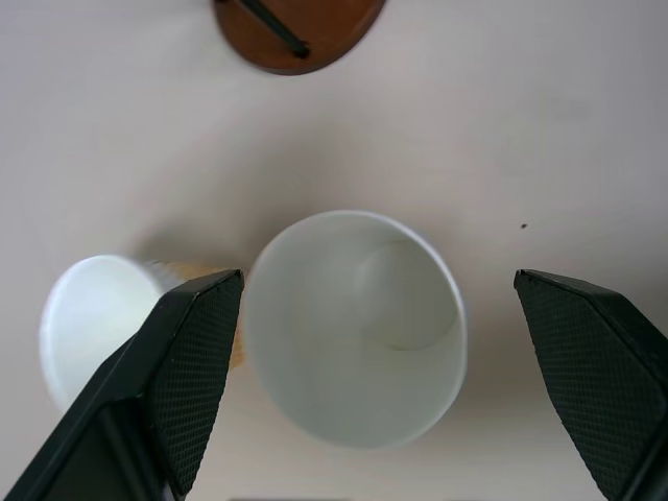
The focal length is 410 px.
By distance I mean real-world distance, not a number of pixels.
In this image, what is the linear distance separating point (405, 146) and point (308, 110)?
58 mm

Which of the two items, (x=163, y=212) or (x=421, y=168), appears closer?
(x=421, y=168)

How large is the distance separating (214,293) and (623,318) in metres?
0.075

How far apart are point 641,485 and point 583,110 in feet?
0.548

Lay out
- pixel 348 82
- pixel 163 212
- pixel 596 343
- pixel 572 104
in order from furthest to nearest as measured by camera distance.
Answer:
pixel 163 212 → pixel 348 82 → pixel 572 104 → pixel 596 343

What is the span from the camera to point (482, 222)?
19.5cm

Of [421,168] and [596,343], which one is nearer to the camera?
[596,343]

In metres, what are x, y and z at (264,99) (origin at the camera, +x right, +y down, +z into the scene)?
(-0.039, -0.086, 0.232)

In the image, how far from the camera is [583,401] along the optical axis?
0.076m

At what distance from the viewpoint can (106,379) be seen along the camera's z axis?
0.196 ft

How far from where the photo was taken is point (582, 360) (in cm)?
7.6

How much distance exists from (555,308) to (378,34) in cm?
17.6

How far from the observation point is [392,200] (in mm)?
210

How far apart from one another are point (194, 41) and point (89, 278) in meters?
0.154

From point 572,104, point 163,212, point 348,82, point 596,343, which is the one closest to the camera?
point 596,343

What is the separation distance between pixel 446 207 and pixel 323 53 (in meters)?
0.103

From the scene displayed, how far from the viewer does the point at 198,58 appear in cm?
24.4

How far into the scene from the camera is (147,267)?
0.183 metres

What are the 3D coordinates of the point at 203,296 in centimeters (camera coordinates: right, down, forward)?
(-2.4, 0.8, 7.6)

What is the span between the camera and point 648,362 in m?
0.061

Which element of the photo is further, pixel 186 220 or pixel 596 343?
pixel 186 220

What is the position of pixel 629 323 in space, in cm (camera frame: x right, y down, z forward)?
(5.0, 1.2, 6.9)

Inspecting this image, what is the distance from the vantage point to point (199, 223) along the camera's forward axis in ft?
0.824
